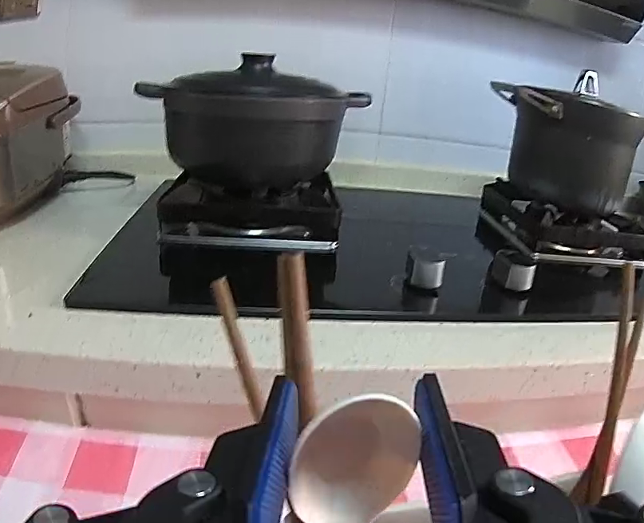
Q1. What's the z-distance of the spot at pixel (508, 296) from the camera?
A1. Roughly 49.3 centimetres.

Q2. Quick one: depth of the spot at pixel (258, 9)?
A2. Roughly 79.9 centimetres.

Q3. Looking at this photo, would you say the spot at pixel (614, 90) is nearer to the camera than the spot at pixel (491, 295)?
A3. No.

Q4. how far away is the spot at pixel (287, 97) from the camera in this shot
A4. Roughly 51.2 centimetres.

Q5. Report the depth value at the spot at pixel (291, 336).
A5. Roughly 15.7 centimetres.

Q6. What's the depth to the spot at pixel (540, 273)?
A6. Roughly 56.6 centimetres.

